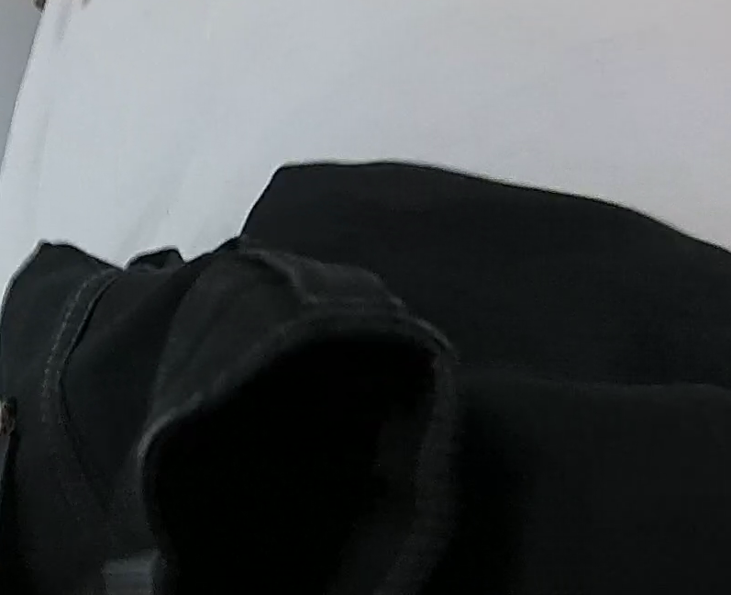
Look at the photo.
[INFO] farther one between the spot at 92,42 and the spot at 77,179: spot at 92,42
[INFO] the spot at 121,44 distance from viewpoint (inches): 14.7
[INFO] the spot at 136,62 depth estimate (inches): 13.6
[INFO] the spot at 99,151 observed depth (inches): 13.2
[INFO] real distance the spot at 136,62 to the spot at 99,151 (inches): 2.8
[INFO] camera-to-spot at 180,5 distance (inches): 13.2
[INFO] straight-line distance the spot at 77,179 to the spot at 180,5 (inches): 5.5
